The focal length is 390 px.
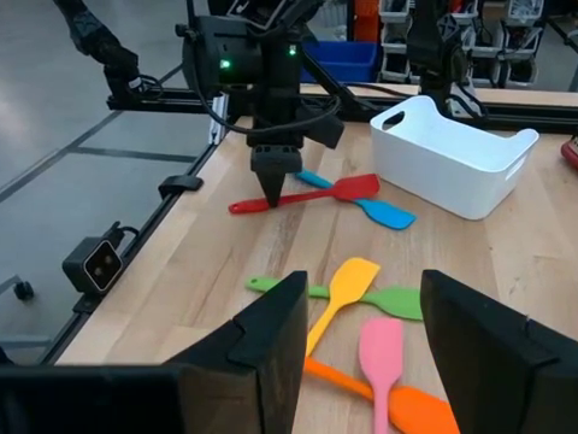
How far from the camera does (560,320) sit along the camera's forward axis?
36.5 centimetres

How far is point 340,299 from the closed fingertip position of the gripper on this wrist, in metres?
0.301

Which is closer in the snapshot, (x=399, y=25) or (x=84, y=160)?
(x=399, y=25)

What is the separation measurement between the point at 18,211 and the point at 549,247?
2.336 metres

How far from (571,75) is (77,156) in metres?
3.471

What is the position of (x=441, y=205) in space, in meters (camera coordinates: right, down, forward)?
(0.207, -0.015, 0.511)

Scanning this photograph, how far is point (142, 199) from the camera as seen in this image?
2.057m

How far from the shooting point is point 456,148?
0.587 metres

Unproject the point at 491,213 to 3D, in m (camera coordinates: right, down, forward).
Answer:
(0.270, -0.004, 0.493)

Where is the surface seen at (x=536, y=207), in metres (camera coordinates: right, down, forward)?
(0.333, -0.012, 0.493)

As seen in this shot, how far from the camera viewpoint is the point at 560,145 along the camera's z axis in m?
0.605

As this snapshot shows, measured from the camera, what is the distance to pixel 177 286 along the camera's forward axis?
0.451 metres

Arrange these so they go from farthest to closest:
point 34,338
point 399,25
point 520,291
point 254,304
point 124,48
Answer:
point 399,25 > point 34,338 > point 124,48 > point 520,291 > point 254,304

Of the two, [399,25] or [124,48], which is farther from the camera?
[399,25]

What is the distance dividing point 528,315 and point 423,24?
0.469 m

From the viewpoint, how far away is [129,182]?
2201 mm

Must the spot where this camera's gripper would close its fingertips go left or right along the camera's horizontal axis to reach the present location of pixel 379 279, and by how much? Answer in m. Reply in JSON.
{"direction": "right", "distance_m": 0.081}

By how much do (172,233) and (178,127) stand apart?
2.333 metres

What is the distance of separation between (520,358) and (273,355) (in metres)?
0.040

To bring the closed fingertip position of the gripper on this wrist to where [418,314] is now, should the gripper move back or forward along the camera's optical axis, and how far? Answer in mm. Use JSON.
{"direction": "forward", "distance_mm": 279}

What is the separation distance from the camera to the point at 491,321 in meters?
0.069

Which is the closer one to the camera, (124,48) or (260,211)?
(260,211)

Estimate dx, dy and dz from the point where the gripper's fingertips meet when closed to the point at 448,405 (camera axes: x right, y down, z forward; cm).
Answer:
(11.3, 13.9, 20.5)

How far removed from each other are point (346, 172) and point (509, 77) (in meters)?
2.112

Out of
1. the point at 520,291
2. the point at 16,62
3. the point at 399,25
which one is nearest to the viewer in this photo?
the point at 520,291

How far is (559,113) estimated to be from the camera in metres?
0.649

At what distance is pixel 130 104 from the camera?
0.828 meters
